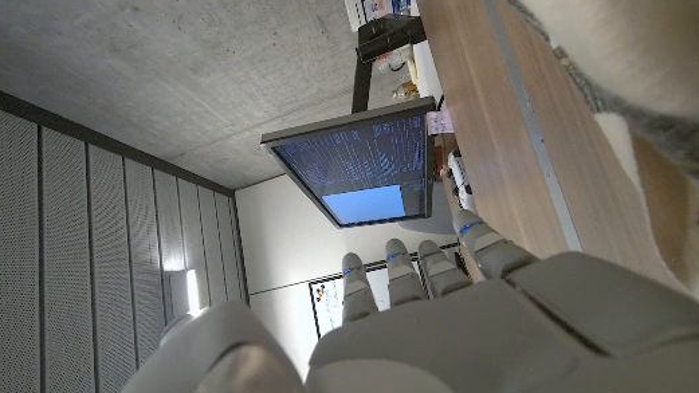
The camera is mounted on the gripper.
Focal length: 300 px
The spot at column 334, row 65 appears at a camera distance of 152 cm.
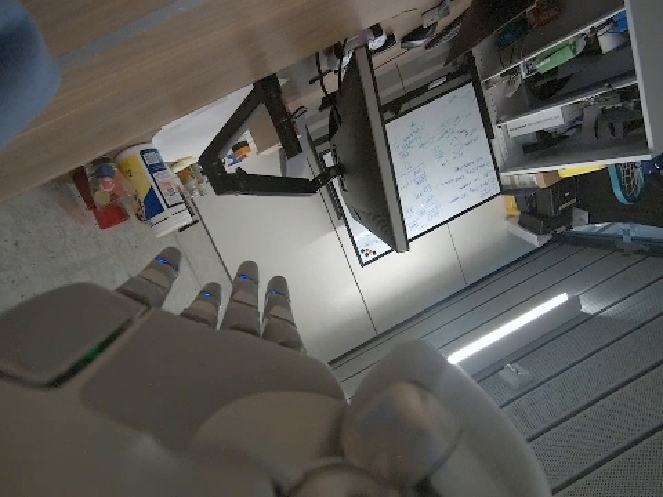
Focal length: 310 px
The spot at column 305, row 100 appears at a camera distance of 106 cm.
